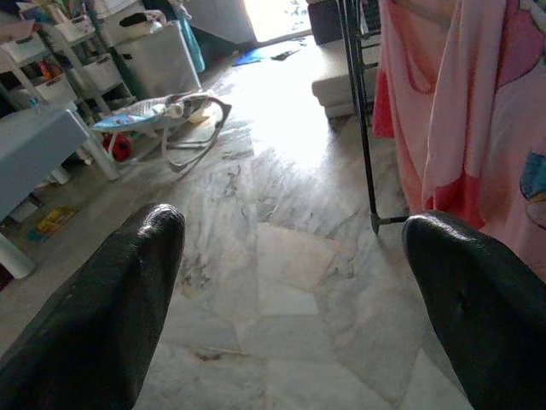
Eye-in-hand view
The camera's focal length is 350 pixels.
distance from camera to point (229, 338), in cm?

90 cm

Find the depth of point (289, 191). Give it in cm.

130 cm

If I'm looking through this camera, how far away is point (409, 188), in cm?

53 cm

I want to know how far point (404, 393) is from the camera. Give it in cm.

70 cm

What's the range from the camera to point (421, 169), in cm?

48 cm

